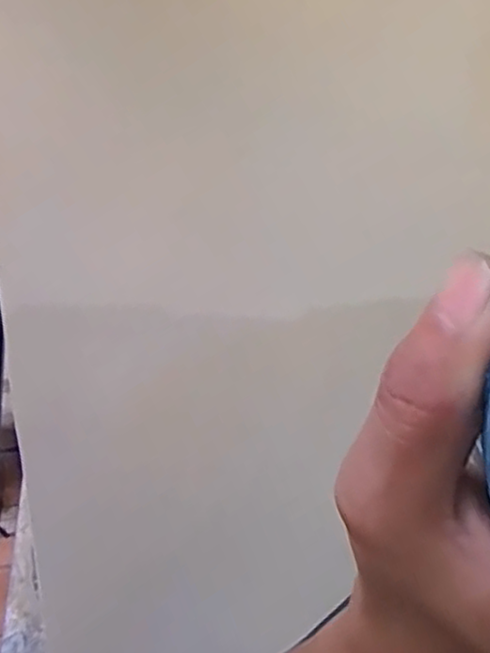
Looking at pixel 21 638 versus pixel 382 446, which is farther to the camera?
pixel 21 638

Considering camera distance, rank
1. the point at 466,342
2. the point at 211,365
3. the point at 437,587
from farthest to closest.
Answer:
the point at 211,365, the point at 437,587, the point at 466,342

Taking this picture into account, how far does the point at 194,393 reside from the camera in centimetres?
124.1

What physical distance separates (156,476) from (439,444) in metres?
1.15

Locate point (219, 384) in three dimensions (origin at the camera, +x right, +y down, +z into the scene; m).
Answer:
(-0.047, 0.105, 1.233)

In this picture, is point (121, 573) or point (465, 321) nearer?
point (465, 321)

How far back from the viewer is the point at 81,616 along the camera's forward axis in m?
1.26

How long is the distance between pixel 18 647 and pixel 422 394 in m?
1.41

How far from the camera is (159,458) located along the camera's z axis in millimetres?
1251

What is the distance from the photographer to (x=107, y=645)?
1.25 m

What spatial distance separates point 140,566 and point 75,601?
135 millimetres

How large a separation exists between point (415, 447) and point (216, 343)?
1085mm

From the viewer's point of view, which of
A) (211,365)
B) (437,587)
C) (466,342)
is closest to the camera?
(466,342)

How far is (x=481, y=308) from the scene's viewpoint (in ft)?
0.45

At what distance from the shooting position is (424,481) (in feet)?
0.50

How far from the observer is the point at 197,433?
4.084ft

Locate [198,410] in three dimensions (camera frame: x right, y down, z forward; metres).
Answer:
(-0.085, 0.153, 1.243)

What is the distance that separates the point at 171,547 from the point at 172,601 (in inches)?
3.84

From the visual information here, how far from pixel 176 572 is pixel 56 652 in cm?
26.6

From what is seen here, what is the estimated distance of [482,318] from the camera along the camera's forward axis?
0.450 ft

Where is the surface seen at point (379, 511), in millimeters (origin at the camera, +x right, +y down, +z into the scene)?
(31, 43, 161)

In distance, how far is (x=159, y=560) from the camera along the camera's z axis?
49.27 inches

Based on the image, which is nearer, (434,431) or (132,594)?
(434,431)
